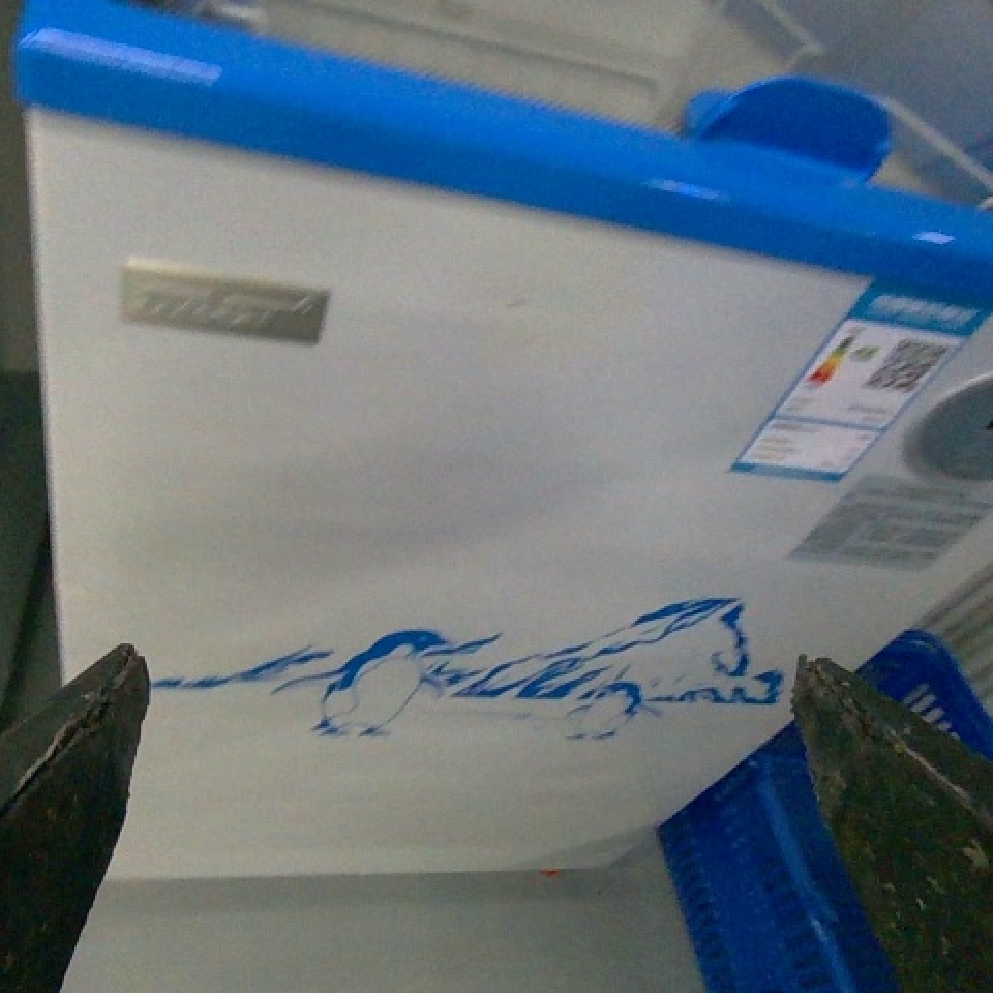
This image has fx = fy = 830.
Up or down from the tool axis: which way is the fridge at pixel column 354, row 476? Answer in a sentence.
For pointing at the fridge at pixel column 354, row 476, the required vertical shift in the end effector's frame is down.
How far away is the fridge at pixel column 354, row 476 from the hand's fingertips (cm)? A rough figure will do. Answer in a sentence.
The fridge at pixel column 354, row 476 is located 26 cm from the end effector's fingertips.
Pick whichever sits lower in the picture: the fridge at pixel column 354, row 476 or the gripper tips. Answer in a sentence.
In the picture, the gripper tips appear lower than the fridge at pixel column 354, row 476.
